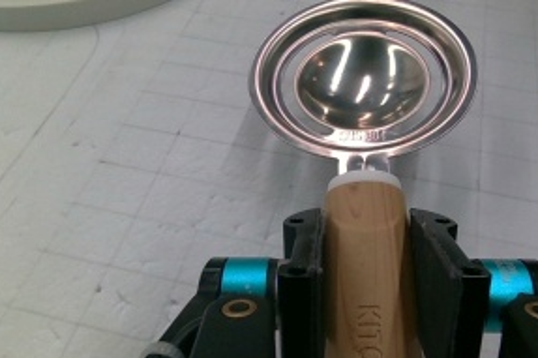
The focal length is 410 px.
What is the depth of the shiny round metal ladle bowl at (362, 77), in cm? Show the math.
Actual size: about 6.8 cm
Edge pixels: (250, 80), (475, 80)
Apparent size = 475 - 250 = 225 px
Distance = focal length * actual size / apparent size = 410 * 6.8 / 225 = 12.4 cm
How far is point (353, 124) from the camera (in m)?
0.115
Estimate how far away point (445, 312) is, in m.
0.069
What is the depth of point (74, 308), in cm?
12.6
